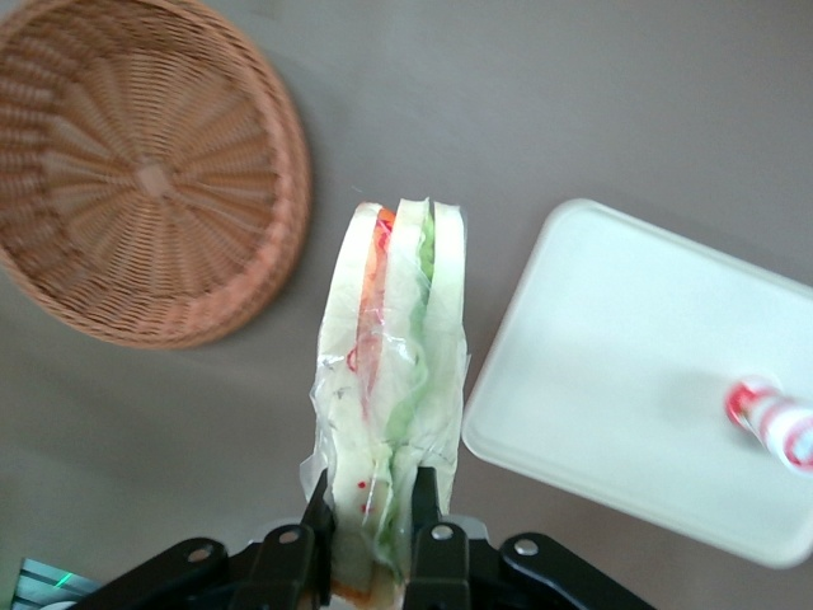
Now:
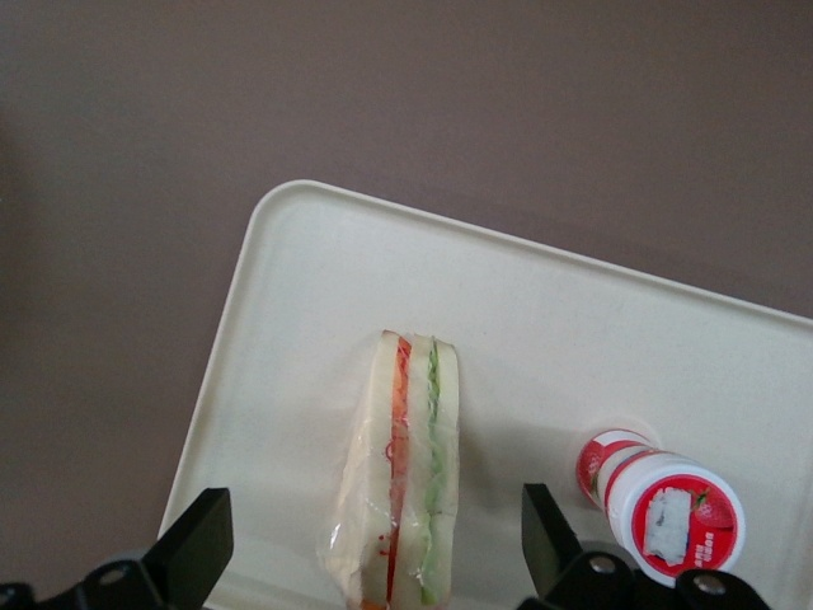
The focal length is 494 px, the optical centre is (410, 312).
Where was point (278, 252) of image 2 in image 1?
[558, 247]
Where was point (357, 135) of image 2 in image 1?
[624, 168]
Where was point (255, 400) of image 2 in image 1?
[529, 342]
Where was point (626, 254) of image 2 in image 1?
[790, 270]
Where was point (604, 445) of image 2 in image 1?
[751, 389]
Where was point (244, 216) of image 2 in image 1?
[536, 219]
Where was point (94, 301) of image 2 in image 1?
hidden
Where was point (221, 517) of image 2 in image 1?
on the gripper
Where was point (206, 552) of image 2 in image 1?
on the gripper
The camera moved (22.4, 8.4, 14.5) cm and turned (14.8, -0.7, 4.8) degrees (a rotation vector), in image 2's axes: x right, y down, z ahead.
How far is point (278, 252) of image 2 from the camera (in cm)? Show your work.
Same point in image 1: (558, 247)
Lens distortion: small
With the camera's turn undone = (558, 247) rotated by (-14.8, 0.7, -4.8) degrees = (563, 363)
Parallax in x = 563 - 278 = 285 px
Pixels from centre = 563 - 410 = 153 px
Depth = (focal length × move right - pixels from centre × move ahead) / parallax = (494 × 22.4 - 153 × 14.5) / 285 = (11065.6 - 2218.5) / 285 = 8847.1 / 285 = 31.0 cm
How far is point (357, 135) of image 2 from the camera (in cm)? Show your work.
Same point in image 1: (624, 168)
Lens distortion: small
With the camera's turn undone = (624, 168) rotated by (-14.8, 0.7, -4.8) degrees = (614, 282)
Parallax in x = 614 - 357 = 257 px
Pixels from centre = 614 - 410 = 204 px
Depth = (focal length × move right - pixels from centre × move ahead) / parallax = (494 × 22.4 - 204 × 14.5) / 257 = (11065.6 - 2958) / 257 = 8107.6 / 257 = 31.5 cm
